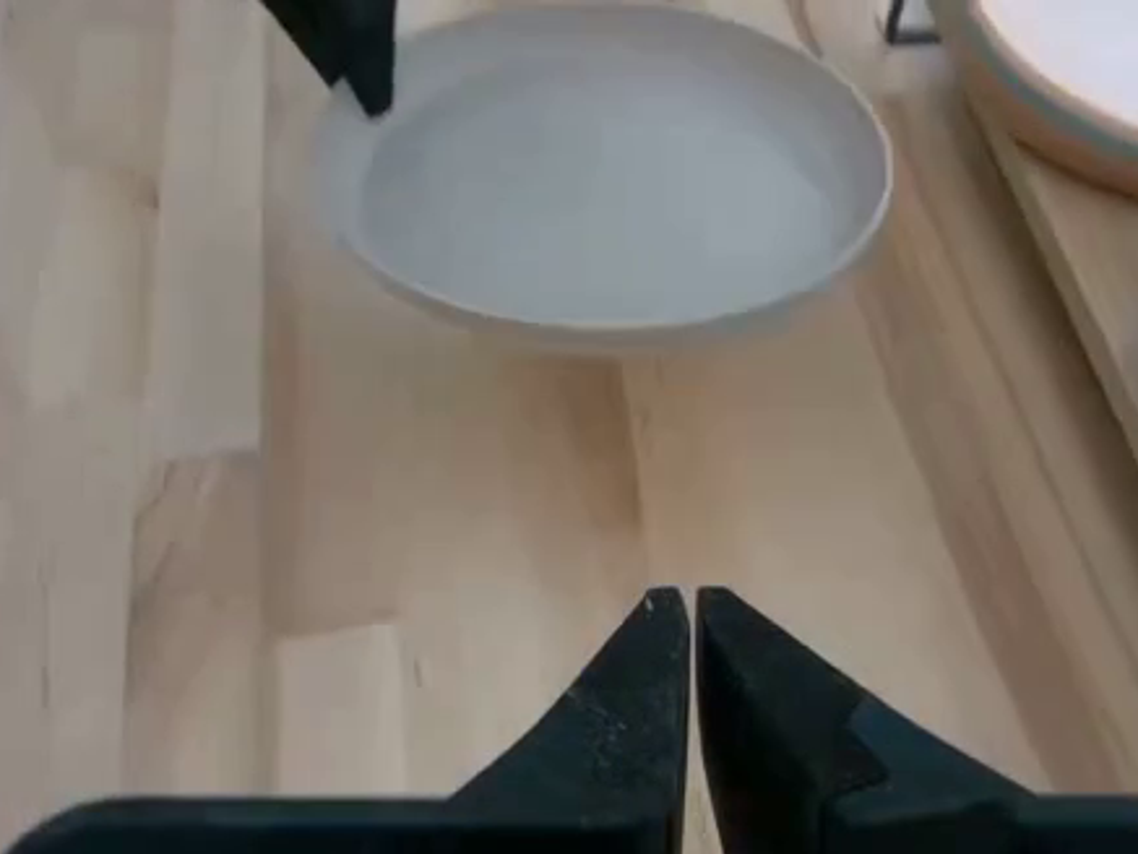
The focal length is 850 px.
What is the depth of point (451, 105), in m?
0.30
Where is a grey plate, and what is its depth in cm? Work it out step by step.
Position in the image: (610, 180)
Edge pixels: (319, 174), (891, 174)
Span in the image = 891 − 319 = 572 px
Actual span ≈ 18.8 cm
Depth = focal length × actual span / span in the image = 850 × 18.8 / 572 = 27.9 cm
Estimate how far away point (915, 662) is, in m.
0.29
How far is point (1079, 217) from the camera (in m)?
0.32
